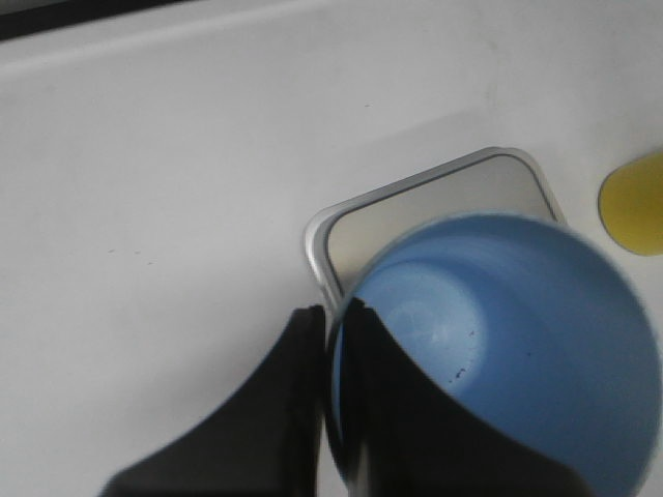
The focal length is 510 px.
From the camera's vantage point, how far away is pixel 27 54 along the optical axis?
297 millimetres

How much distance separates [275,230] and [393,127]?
0.10 meters

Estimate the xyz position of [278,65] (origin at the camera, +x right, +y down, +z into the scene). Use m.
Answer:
(-0.035, -0.102, 0.325)

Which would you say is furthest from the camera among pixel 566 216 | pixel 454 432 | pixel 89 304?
pixel 566 216

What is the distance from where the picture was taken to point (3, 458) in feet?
0.83

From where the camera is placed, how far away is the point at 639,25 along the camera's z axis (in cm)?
38.3

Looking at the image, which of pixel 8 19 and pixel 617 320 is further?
pixel 8 19

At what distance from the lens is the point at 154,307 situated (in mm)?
281

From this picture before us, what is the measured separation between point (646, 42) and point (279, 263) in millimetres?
320

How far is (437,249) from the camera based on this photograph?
0.18 meters

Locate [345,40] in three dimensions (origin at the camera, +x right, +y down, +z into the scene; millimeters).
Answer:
(9, -122, 337)

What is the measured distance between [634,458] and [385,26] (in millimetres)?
290

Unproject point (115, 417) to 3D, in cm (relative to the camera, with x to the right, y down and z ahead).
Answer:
(-11.3, 10.0, 26.6)

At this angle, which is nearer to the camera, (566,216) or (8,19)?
(8,19)

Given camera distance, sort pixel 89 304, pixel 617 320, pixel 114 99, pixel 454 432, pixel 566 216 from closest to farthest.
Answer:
pixel 454 432 → pixel 617 320 → pixel 89 304 → pixel 114 99 → pixel 566 216

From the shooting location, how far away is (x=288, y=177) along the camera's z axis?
0.31 meters

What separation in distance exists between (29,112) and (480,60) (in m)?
0.28

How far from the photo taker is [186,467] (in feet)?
0.20

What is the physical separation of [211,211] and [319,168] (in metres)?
0.07

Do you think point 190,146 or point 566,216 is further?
point 566,216

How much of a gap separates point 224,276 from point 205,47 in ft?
0.47

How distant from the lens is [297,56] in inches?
12.92

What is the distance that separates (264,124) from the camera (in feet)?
1.03
